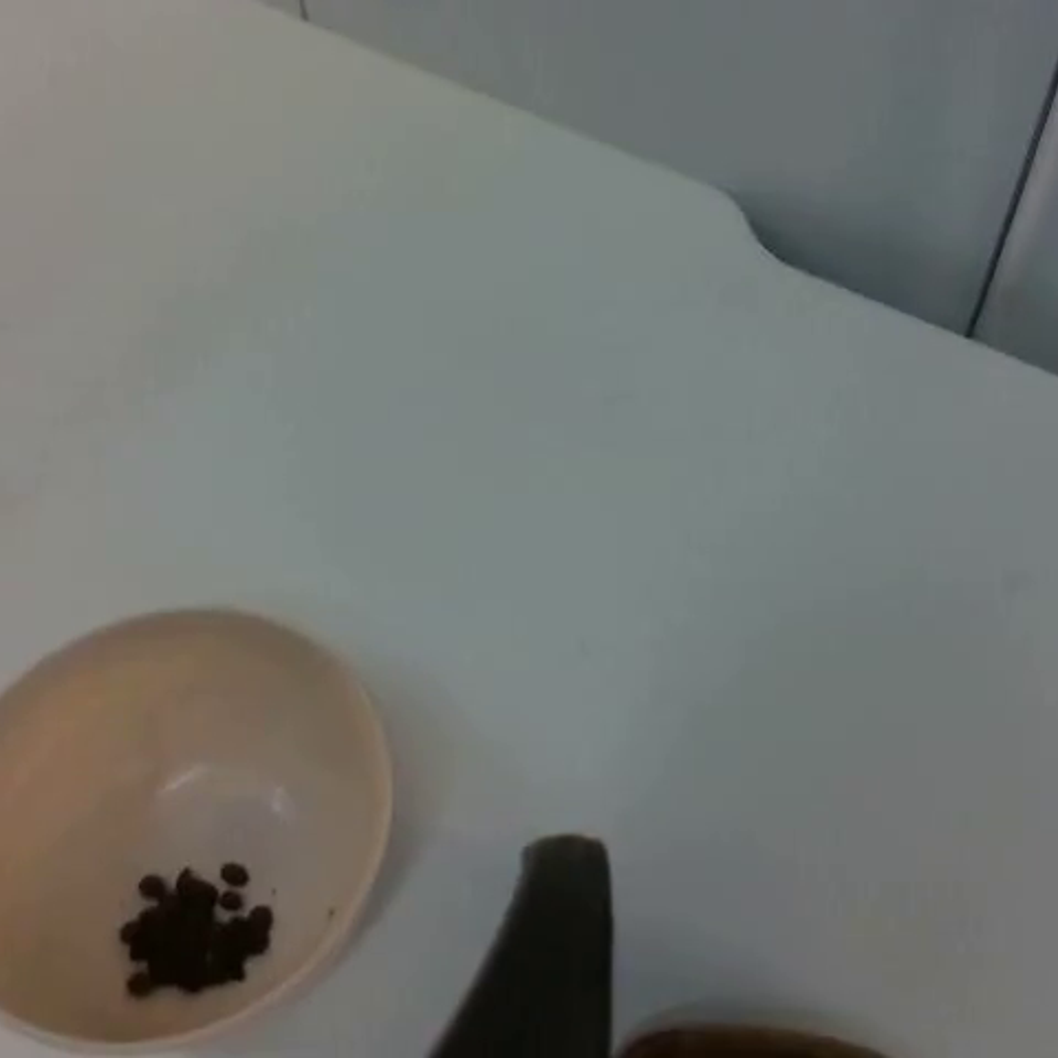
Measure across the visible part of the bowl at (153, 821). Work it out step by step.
Actual size ≈ 13.5 cm
Opposite edges: (66, 646), (249, 1010)
Size in the image = sqrt((249 - 66)^2 + (1010 - 646)^2) = 407 px
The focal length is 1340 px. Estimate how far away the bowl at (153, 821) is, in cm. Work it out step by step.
Distance = focal length * actual size / size in the image = 1340 * 13.5 / 407 = 44.4 cm
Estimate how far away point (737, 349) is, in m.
0.603
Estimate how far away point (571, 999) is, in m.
0.089
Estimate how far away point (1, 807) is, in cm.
44.0
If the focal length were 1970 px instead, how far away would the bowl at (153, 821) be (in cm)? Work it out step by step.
Distance = focal length * actual size / size in the image = 1970 * 13.5 / 407 = 65.3 cm
